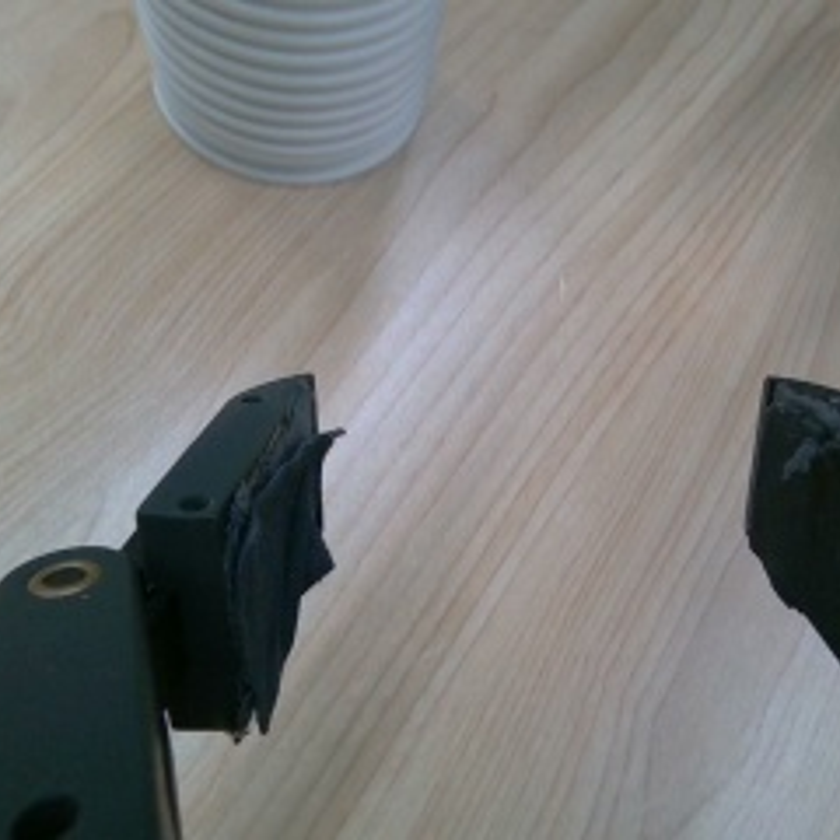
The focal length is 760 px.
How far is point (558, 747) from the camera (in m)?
0.154
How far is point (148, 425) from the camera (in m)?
0.164
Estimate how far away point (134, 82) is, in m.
0.200
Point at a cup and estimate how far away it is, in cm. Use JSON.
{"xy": [288, 78], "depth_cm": 16.6}
